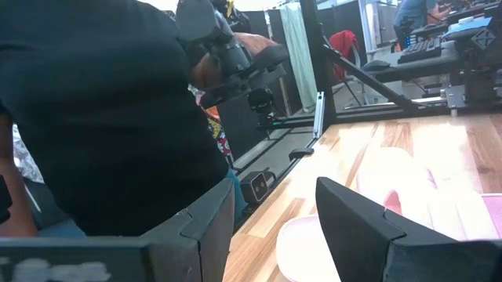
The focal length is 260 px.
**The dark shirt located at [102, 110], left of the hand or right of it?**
Left

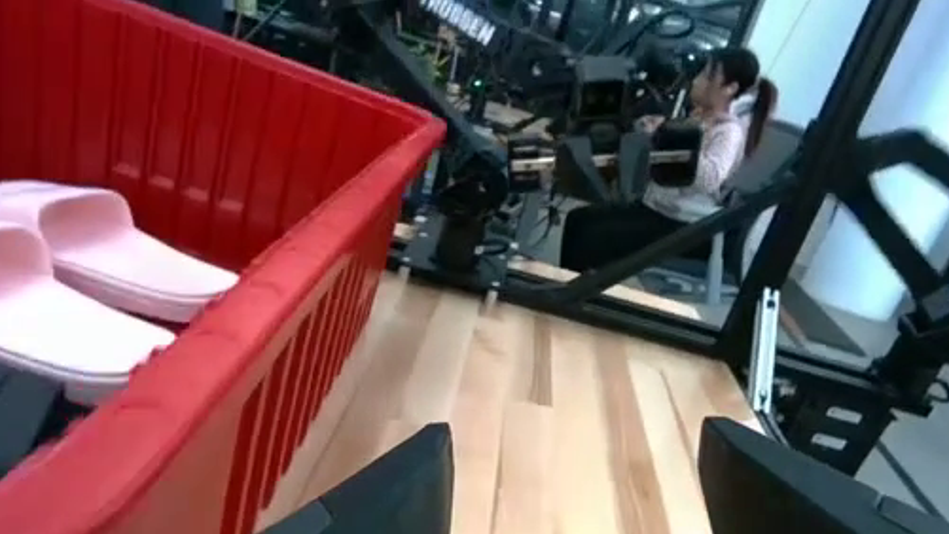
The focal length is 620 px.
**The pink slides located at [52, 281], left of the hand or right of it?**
Left

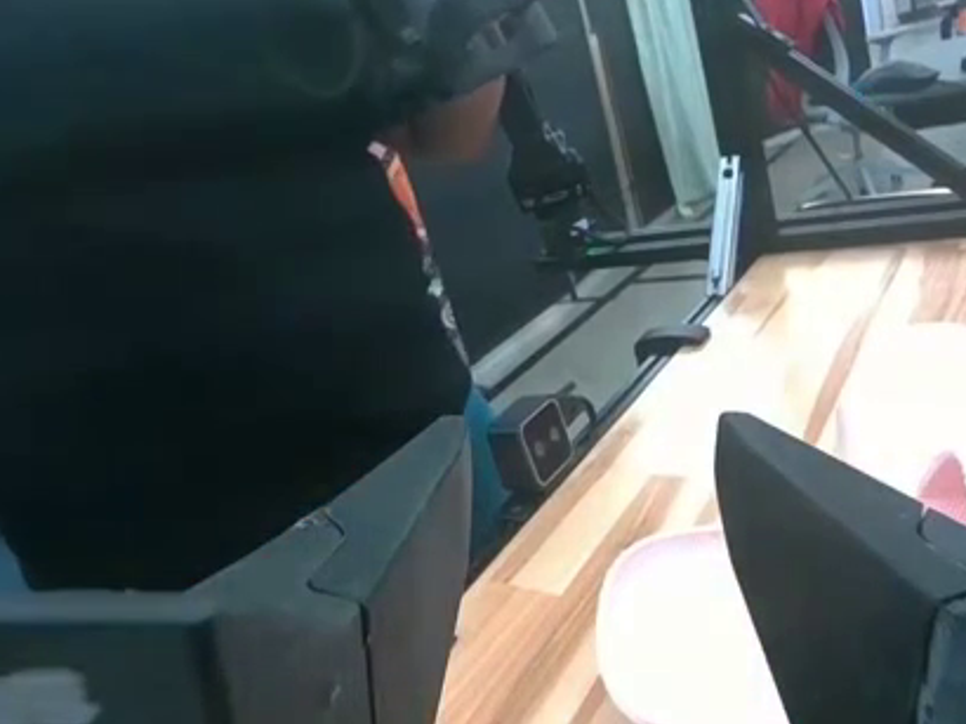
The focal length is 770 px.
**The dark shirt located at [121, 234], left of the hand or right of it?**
Left

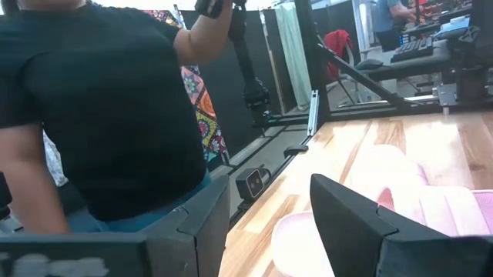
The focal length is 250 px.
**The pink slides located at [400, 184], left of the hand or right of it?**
Right

